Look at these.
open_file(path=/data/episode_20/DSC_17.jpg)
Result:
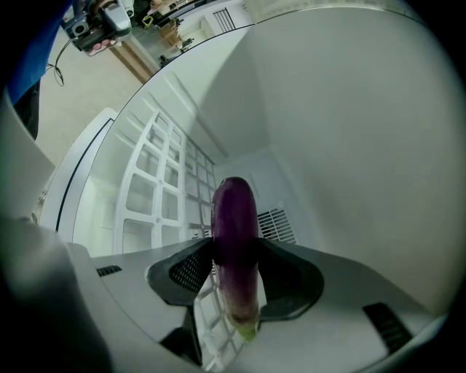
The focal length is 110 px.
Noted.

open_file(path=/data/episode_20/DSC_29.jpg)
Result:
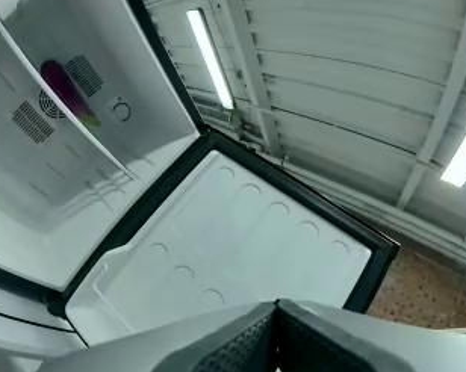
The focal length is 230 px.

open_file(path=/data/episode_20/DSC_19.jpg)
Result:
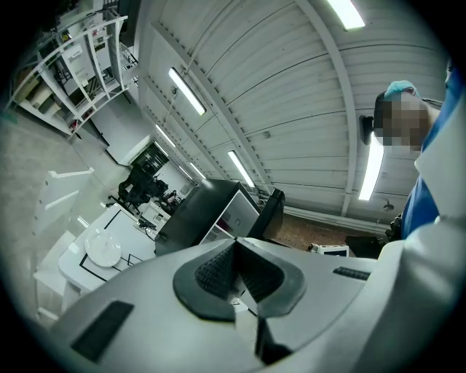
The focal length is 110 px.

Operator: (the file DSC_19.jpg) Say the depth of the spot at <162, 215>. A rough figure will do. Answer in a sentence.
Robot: In camera coordinates, the spot at <162, 215> has a depth of 2.66 metres.
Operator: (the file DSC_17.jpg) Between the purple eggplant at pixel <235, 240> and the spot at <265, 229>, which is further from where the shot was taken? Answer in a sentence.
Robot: Of the spot at <265, 229> and the purple eggplant at pixel <235, 240>, the camera is farther from the spot at <265, 229>.
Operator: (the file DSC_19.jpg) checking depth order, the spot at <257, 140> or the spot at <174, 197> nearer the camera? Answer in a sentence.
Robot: Of the spot at <257, 140> and the spot at <174, 197>, the shallower in depth is the spot at <257, 140>.
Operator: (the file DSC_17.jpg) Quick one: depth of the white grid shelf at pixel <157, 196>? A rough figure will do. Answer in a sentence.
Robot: The camera depth at the white grid shelf at pixel <157, 196> is 0.09 metres.
